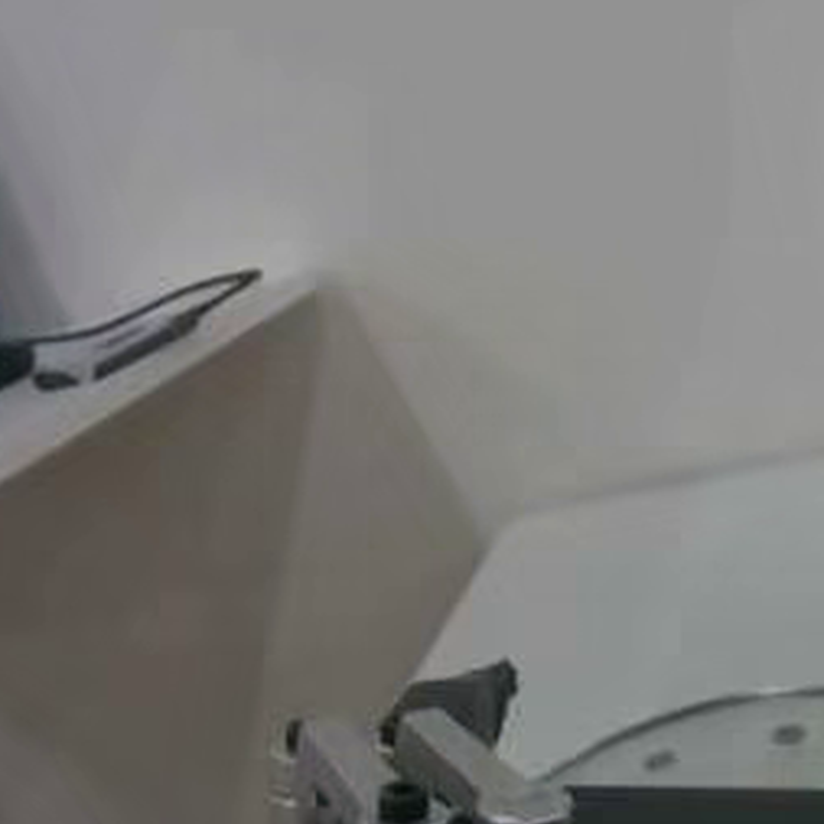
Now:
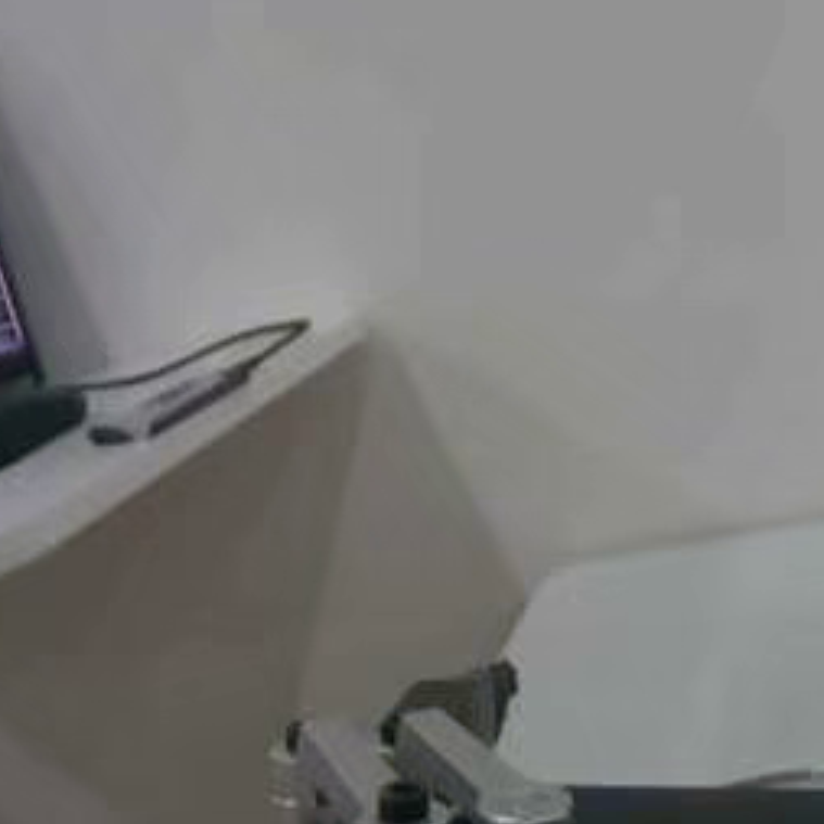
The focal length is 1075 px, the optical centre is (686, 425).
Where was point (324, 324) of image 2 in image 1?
[275, 274]
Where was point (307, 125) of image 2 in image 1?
[254, 73]
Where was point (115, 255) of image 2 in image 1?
[64, 210]
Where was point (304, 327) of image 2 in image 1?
[255, 277]
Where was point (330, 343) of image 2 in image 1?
[282, 293]
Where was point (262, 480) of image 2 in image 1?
[219, 435]
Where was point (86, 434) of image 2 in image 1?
[32, 381]
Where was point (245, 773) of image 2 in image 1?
[213, 730]
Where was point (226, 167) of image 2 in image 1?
[173, 118]
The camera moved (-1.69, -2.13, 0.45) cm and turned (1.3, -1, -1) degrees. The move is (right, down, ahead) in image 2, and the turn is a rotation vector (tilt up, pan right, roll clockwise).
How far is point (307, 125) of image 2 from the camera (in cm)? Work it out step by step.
Match in image 1: (254, 73)
Lens distortion: small
Corrected for the turn = (254, 73) rotated by (-1.3, 1, 1) degrees = (285, 95)
Shift in y = 95 - 125 = -30 px
Pixels from centre = 95 - 425 = -330 px
Depth = (focal length * move down - pixels from centre * move ahead) / shift = (1075 * (-2.13) - (-330) * 0.45) / (-30) = (-2289.75 - (-148.5)) / (-30) = -2141.25 / (-30) = 71.4 cm
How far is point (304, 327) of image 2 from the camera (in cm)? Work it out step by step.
Match in image 1: (255, 277)
Lens distortion: small
Corrected for the turn = (255, 277) rotated by (-1.3, 1, 1) degrees = (280, 295)
Shift in y = 295 - 327 = -32 px
Pixels from centre = 295 - 425 = -130 px
Depth = (focal length * move down - pixels from centre * move ahead) / shift = (1075 * (-2.13) - (-130) * 0.45) / (-32) = (-2289.75 - (-58.5)) / (-32) = -2231.25 / (-32) = 69.7 cm
